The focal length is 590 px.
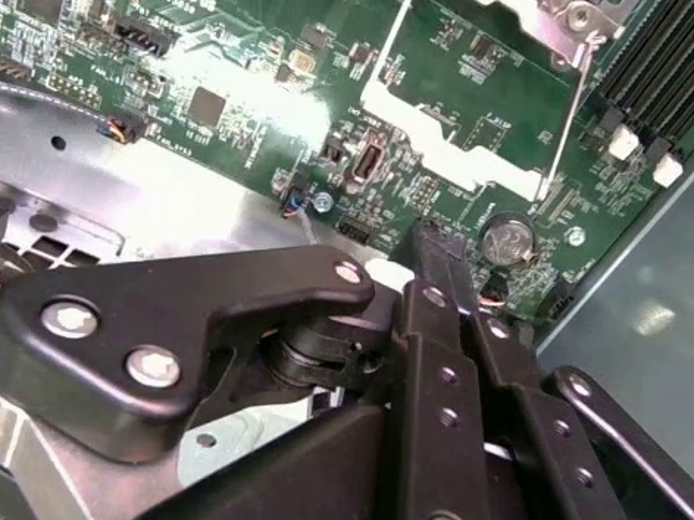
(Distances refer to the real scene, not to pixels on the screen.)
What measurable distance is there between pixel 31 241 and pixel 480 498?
8.81 inches

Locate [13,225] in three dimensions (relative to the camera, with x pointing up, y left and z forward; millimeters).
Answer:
(14, 134, 242)

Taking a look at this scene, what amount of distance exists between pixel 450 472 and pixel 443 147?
107 mm

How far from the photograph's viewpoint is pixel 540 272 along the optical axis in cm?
23.7

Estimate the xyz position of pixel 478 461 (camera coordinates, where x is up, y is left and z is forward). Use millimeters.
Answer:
(-28, -18, 77)

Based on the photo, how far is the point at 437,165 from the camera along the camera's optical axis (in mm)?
160

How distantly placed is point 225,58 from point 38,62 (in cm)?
6.4

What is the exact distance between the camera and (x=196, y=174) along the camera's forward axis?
0.781 ft

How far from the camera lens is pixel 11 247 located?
0.23 meters

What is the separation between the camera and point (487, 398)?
0.11 meters

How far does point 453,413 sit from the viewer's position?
8.5cm

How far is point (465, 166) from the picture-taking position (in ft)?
0.54

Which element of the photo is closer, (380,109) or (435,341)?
(435,341)

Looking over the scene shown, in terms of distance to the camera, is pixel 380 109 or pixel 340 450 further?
pixel 380 109

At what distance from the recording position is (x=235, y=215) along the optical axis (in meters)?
0.25

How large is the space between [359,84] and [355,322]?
4.59 inches

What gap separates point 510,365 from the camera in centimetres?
11.6

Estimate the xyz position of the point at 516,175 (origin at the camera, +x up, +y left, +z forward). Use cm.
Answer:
(2.5, -5.0, 16.8)

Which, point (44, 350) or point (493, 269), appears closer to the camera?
point (44, 350)

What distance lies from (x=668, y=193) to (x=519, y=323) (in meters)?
0.08

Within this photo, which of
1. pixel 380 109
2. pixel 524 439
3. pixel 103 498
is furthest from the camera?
pixel 380 109

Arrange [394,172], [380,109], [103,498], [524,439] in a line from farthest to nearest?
[394,172] > [380,109] > [524,439] > [103,498]

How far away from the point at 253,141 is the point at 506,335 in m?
0.13
